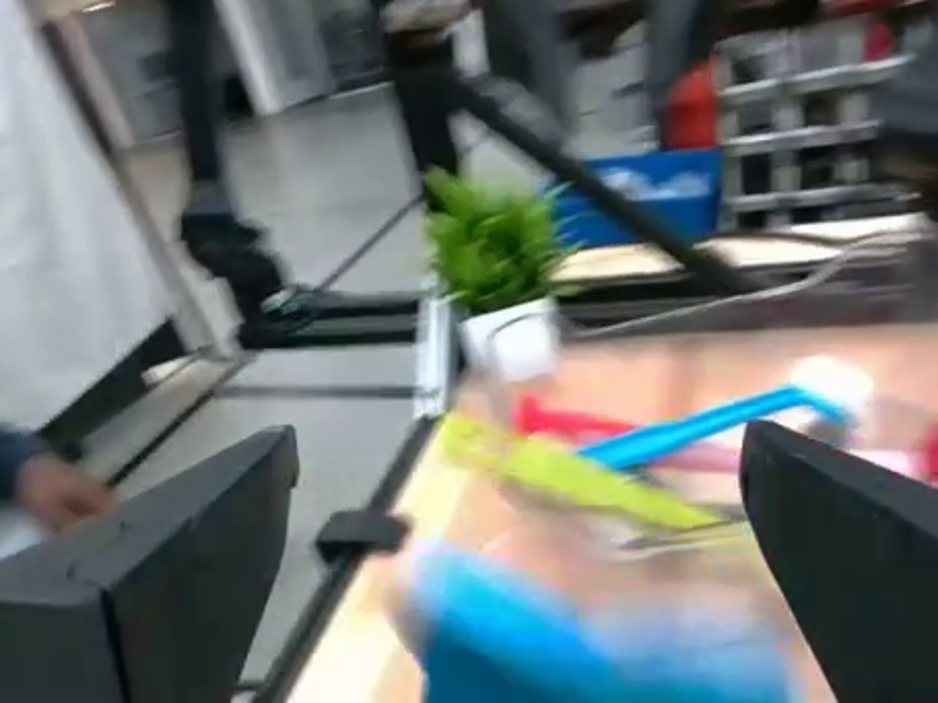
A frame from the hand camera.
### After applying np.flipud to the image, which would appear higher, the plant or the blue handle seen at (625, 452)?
the blue handle

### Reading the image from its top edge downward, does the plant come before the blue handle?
yes

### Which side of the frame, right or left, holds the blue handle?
right

